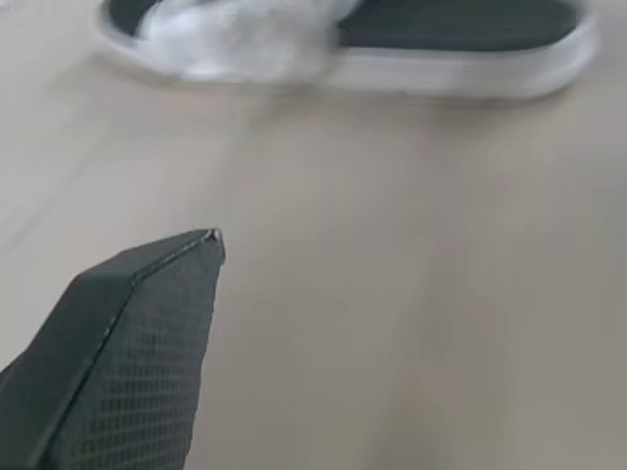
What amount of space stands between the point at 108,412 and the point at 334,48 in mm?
292

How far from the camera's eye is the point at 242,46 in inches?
13.83

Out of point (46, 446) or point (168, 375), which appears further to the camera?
point (168, 375)

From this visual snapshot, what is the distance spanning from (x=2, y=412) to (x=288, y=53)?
302 millimetres

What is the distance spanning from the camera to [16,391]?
0.06 m

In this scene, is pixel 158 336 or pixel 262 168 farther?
pixel 262 168

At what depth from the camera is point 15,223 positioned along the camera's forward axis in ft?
0.99

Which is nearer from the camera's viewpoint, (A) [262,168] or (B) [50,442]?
(B) [50,442]

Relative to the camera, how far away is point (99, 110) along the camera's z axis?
1.213ft

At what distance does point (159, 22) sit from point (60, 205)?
0.11 m

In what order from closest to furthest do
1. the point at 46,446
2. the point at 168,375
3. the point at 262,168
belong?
the point at 46,446 → the point at 168,375 → the point at 262,168

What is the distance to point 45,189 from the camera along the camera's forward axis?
31.7cm

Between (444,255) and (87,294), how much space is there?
17.6 centimetres

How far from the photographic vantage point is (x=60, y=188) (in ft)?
1.04

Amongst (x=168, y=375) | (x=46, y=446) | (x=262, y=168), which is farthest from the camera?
(x=262, y=168)

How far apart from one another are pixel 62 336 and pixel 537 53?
28.6 cm

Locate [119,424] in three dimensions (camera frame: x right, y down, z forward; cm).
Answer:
(-1.8, 1.8, 6.9)

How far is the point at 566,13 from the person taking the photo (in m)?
0.33

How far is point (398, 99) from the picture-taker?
13.04 inches

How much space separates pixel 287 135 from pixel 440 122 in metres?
0.07

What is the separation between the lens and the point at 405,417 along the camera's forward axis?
0.18 metres

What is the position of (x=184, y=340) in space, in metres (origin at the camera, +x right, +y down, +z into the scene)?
(-0.015, 0.013, 0.087)

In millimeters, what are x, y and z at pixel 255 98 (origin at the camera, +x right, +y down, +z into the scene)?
(-28, -68, 352)
